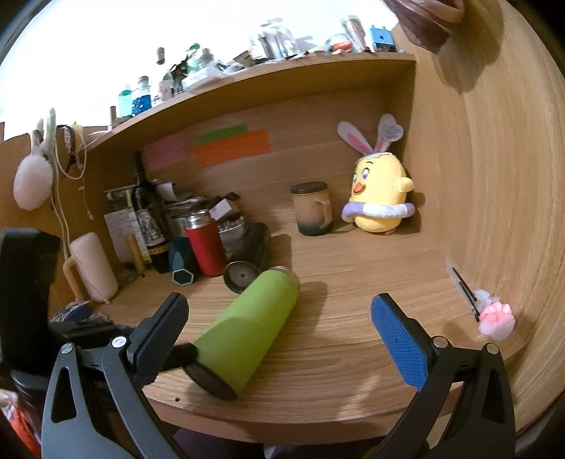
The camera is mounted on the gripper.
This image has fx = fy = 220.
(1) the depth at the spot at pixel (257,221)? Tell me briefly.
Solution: About 61.0 cm.
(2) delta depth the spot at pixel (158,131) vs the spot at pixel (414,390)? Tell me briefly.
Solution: About 32.5 cm further away.
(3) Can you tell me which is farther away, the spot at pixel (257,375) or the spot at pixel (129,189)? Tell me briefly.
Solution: I'd go with the spot at pixel (129,189).
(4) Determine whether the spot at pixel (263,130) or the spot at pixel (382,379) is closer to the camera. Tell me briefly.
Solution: The nearer one is the spot at pixel (382,379).
